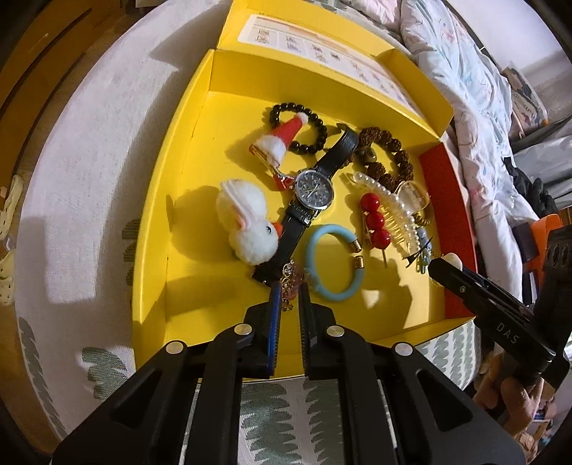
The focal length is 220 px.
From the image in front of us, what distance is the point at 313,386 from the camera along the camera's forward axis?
0.549 ft

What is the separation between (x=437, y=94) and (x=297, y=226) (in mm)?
328

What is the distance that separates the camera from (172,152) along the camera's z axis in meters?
0.120

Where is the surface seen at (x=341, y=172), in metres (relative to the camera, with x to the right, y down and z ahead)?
(0.055, -0.062, 0.215)

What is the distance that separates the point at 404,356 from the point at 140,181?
192mm

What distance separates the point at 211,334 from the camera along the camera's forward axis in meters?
0.139

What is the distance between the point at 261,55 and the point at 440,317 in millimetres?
365

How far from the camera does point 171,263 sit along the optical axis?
142 millimetres

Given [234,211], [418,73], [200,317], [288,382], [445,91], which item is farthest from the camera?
[445,91]

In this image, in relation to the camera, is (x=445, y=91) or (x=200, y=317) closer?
(x=200, y=317)

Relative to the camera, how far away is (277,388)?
156mm

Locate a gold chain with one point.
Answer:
[288,283]

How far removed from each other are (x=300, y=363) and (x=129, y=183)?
7.06 inches

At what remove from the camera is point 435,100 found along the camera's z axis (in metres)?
0.247

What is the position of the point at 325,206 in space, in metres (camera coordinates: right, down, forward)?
(0.031, -0.021, 0.178)

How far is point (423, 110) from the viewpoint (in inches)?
10.86

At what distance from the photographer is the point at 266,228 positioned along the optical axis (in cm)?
13.0

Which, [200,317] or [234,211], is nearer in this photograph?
[234,211]
